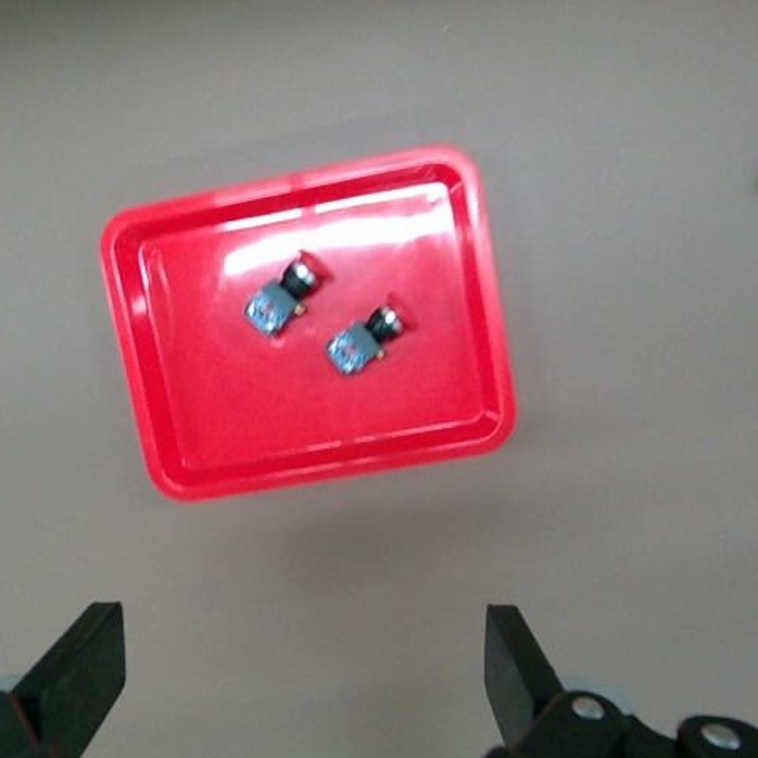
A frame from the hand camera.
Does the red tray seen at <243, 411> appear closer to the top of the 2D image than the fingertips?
yes
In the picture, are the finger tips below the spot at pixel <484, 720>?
no
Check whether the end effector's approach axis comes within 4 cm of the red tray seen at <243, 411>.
no
